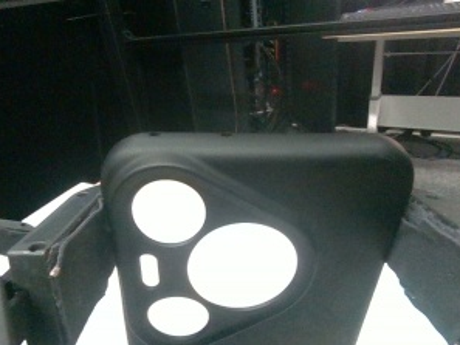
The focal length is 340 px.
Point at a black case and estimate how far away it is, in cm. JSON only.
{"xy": [319, 186], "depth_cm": 8.1}
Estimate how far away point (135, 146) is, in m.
0.080
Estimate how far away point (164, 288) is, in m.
0.090
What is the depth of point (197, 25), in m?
1.301
